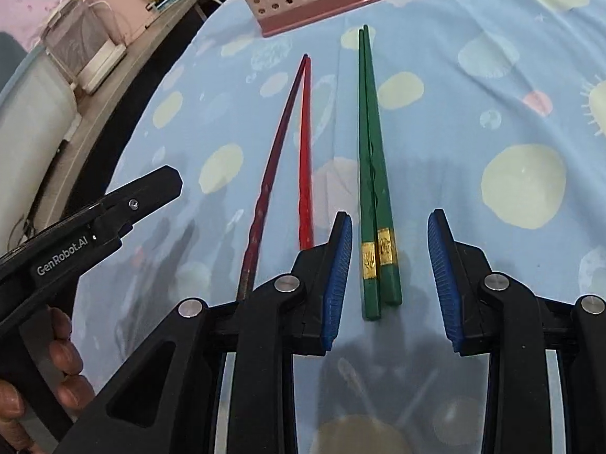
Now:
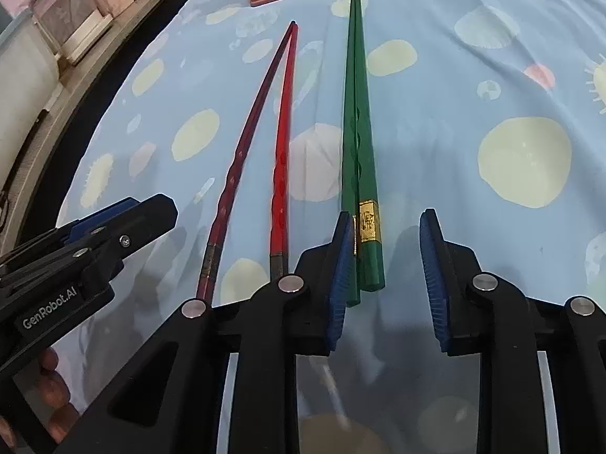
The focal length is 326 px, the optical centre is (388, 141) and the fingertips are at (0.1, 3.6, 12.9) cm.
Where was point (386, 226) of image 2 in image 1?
[401, 250]
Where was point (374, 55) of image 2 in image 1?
[384, 88]
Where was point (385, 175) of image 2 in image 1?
[399, 204]
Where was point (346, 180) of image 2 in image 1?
[364, 210]
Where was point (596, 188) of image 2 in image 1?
[589, 208]
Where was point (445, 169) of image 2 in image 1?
[452, 197]
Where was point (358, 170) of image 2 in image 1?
[374, 201]
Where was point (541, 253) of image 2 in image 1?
[539, 269]
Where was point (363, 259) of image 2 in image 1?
[382, 280]
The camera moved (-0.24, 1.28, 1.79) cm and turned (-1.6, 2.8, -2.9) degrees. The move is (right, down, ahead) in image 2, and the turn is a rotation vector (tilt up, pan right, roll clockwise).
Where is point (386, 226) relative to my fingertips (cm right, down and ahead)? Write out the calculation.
Same point in image 1: (401, 250)
Lens distortion: too large to triangulate
Estimated depth ≈ 13.9 cm
Right of the camera = (x − centre x) × depth ÷ focal length = (386 − 388) × 13.9 ÷ 326 = -0.1 cm
Down from the camera = (y − centre y) × depth ÷ focal length = (226 − 141) × 13.9 ÷ 326 = 3.6 cm
From the fingertips = (right, down, depth) − fingertips = (-0.1, 3.6, 13.9) − (0.1, 3.6, 12.9) = (-0.2, 0.0, 1.0) cm
Between the fingers? maybe
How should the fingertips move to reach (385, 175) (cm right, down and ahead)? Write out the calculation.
Same point in image 1: (399, 204)
Lens distortion: small
Without the rotation = (399, 204) rotated by (1.6, -2.8, 2.9) degrees = (380, 195)
Disparity in y = 195 − 175 = 20 px
Pixels from centre = 195 − 141 = 54 px
Depth = (focal length × move down − pixels from centre × move ahead) ÷ disparity = (326 × 1.28 − 54 × 1.79) ÷ 20 = (417.28 − 96.66) ÷ 20 = 320.62 ÷ 20 = 16.0 cm
Right of the camera = (x − centre x) × depth ÷ focal length = (385 − 388) × 16.0 ÷ 326 = -0.1 cm
Down from the camera = (y − centre y) × depth ÷ focal length = (175 − 141) × 16.0 ÷ 326 = 1.7 cm
From the fingertips = (right, down, depth) − fingertips = (-0.1, 1.7, 16.0) − (0.1, 3.6, 12.9) = (-0.2, -1.9, 3.1) cm
Between the fingers? no
